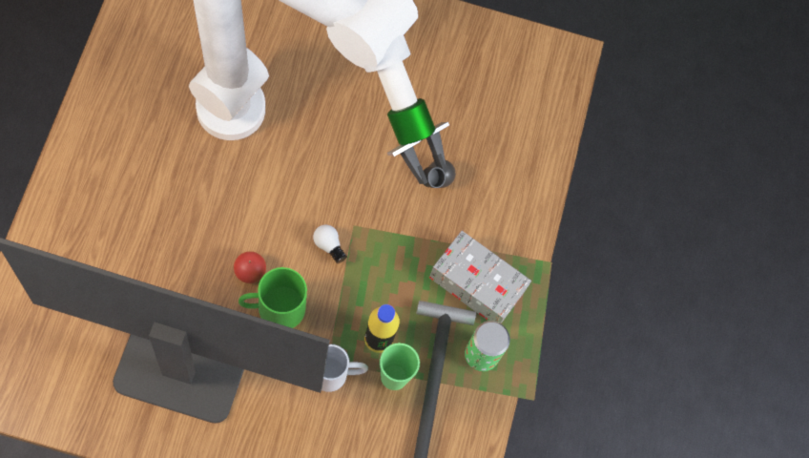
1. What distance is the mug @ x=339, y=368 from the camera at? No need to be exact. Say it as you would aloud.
two hundred thirty-six centimetres
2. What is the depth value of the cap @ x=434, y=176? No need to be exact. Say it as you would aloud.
two hundred seventeen centimetres
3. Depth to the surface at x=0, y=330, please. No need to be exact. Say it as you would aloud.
two hundred thirty-three centimetres
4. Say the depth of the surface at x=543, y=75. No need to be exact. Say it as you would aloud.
two hundred sixty-two centimetres
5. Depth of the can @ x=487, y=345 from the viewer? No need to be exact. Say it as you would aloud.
two hundred twenty-eight centimetres
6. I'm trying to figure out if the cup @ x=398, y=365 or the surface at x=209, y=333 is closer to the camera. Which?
the surface at x=209, y=333
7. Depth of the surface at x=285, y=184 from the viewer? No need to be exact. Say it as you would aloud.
two hundred forty-eight centimetres
